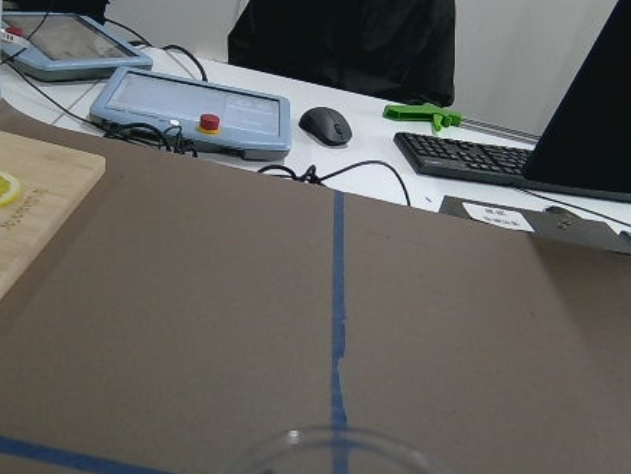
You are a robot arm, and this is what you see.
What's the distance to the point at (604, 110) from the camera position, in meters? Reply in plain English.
The point at (604, 110) lies at roughly 0.737 m from the camera.
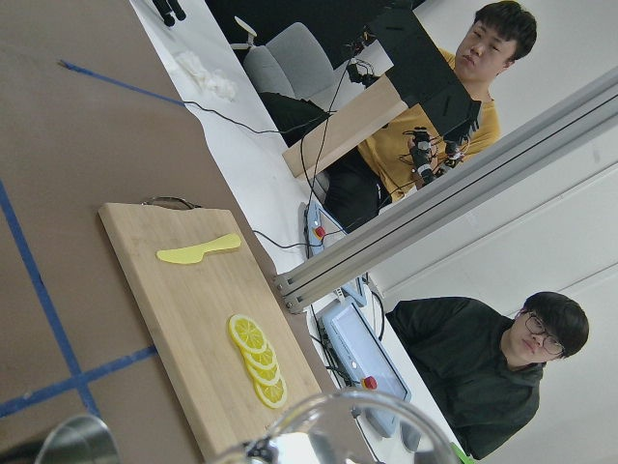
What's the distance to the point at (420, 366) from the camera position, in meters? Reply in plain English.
The point at (420, 366) lies at roughly 1.583 m from the camera.
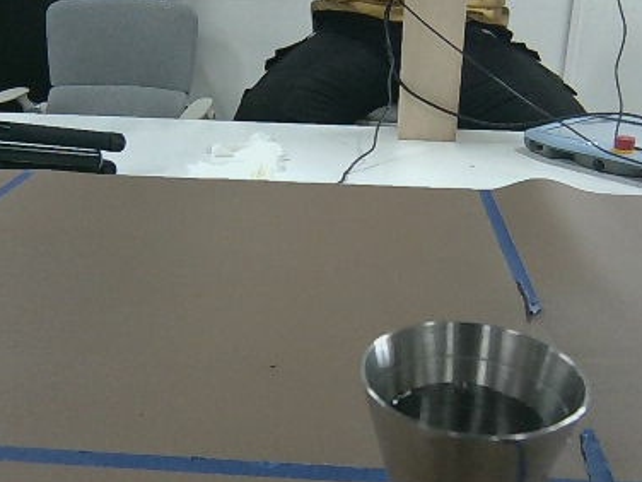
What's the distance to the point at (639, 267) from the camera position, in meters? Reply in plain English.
The point at (639, 267) lies at roughly 0.531 m from the camera.
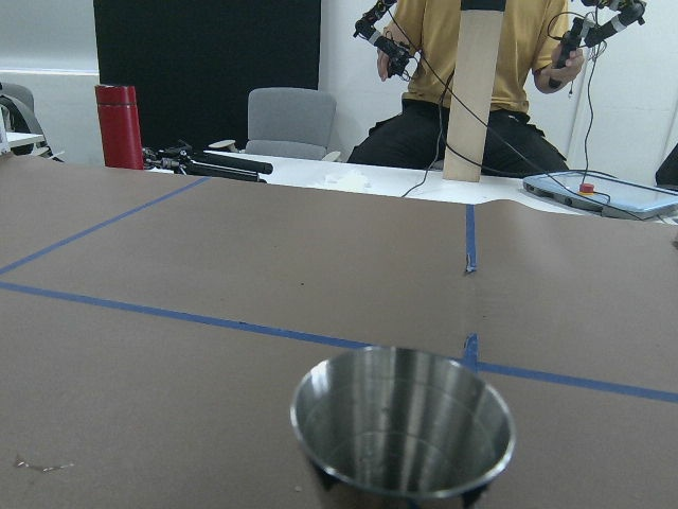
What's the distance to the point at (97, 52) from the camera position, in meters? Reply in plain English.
The point at (97, 52) lies at roughly 2.546 m from the camera.
